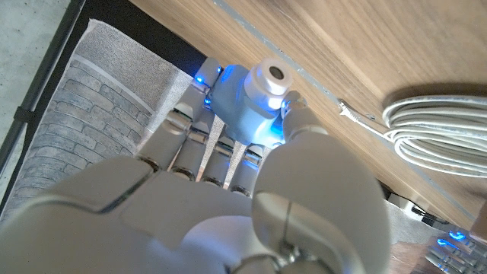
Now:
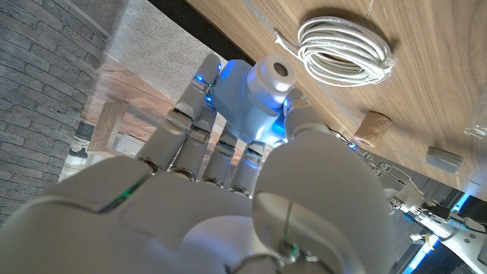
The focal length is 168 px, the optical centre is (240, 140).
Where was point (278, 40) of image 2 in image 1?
[344, 112]
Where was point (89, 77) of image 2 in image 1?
[129, 152]
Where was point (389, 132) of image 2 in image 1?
out of view
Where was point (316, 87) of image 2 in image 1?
[388, 156]
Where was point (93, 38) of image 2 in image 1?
[138, 115]
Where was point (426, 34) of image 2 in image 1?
out of view
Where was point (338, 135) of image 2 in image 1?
[410, 204]
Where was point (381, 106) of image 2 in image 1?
out of view
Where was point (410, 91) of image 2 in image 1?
out of view
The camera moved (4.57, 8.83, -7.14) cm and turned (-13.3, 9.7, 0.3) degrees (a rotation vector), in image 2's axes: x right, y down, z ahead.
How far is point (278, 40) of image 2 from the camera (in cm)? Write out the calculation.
In image 1: (344, 112)
Lens distortion: small, but non-square pixels can throw off triangulation
Estimated depth ≈ 37.1 cm
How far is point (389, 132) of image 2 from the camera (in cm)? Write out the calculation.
In image 1: out of view, so can't triangulate
Estimated depth ≈ 52.5 cm
